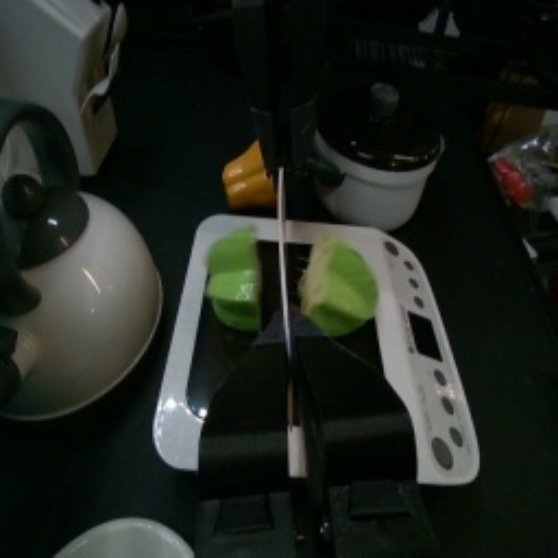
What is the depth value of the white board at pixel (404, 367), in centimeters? 21.4 cm.
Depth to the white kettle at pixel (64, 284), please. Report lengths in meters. 0.197 m.
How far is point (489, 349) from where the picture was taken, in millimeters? 279 mm.
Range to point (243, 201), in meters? 0.346 m.
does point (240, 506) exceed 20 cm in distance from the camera No.
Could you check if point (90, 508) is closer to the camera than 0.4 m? Yes.
